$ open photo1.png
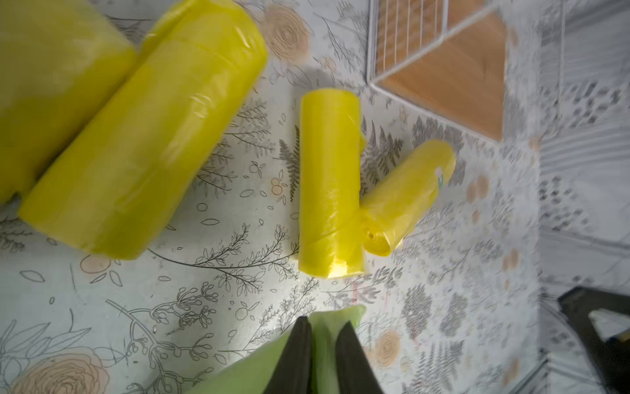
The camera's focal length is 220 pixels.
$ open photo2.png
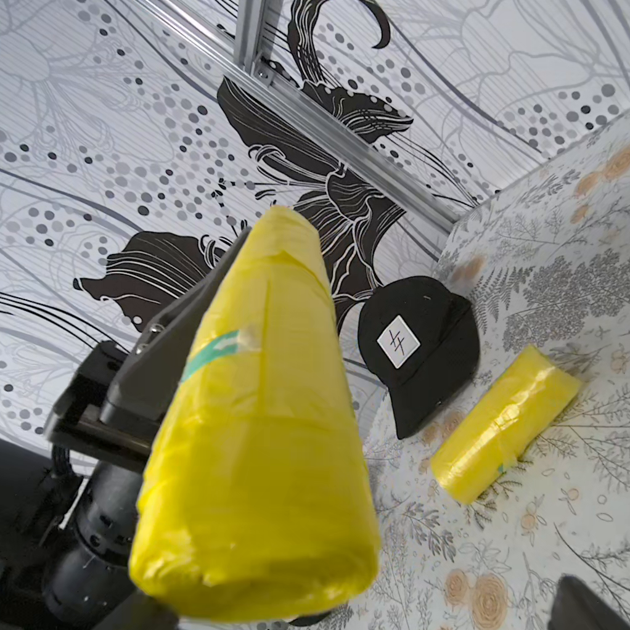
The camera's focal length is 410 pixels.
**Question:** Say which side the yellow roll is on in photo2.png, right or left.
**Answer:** right

